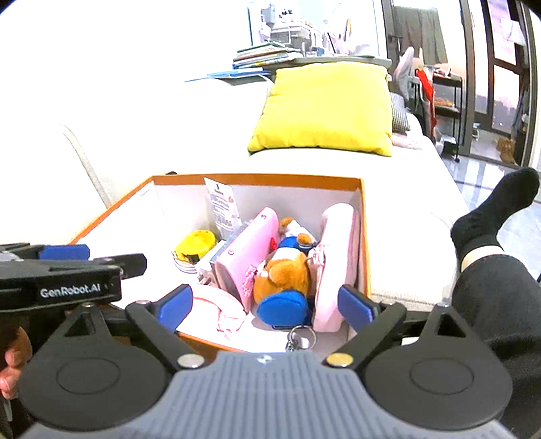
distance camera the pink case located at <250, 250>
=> 25.8 centimeters
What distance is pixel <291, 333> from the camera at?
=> 23.7 centimeters
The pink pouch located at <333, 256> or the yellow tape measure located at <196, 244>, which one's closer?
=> the pink pouch
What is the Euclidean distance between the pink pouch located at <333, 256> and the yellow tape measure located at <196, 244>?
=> 19.5 centimeters
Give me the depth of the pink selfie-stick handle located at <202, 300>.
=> 25.1 centimeters
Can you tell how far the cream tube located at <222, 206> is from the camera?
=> 30.3 centimeters
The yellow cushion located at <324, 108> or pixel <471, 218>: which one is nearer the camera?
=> pixel <471, 218>
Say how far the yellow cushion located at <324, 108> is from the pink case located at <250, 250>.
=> 62.2 centimeters
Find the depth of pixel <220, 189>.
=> 29.4 centimeters
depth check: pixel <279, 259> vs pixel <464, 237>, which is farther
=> pixel <464, 237>
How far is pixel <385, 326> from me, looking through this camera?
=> 6.9 centimeters
